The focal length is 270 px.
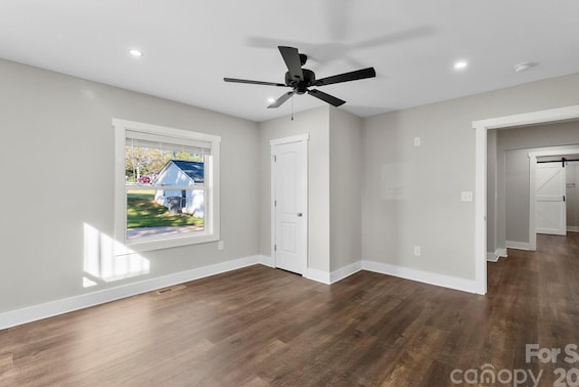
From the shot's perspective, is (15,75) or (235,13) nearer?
(235,13)

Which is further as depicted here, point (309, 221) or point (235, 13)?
point (309, 221)

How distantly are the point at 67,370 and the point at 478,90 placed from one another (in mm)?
4907

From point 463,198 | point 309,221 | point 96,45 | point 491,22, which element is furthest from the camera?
point 309,221

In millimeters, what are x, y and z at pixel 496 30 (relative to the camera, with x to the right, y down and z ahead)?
(1623, -1276, 2001)

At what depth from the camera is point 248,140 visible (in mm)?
4878

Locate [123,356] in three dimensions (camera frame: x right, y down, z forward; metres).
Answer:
(-1.33, 1.31, 2.31)

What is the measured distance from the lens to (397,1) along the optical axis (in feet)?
5.69

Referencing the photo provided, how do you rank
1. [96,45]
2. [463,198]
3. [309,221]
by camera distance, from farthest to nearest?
1. [309,221]
2. [463,198]
3. [96,45]

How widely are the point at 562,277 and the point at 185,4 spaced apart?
580 centimetres

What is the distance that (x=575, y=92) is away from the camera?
2.70m

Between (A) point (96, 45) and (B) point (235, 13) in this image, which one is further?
(A) point (96, 45)

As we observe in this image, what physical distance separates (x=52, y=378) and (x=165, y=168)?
2568mm

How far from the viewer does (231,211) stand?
468cm

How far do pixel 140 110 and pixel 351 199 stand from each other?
3.27 m

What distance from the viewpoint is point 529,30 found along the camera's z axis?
6.51 ft

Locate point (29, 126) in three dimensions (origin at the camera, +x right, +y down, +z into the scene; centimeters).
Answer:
(-263, -68, 289)

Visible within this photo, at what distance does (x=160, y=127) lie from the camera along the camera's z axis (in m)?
3.78

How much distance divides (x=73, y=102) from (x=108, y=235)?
1560mm

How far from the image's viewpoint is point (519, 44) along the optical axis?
86.0 inches

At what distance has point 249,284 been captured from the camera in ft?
13.0

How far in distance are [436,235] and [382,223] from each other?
2.75ft

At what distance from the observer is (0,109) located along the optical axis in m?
2.74
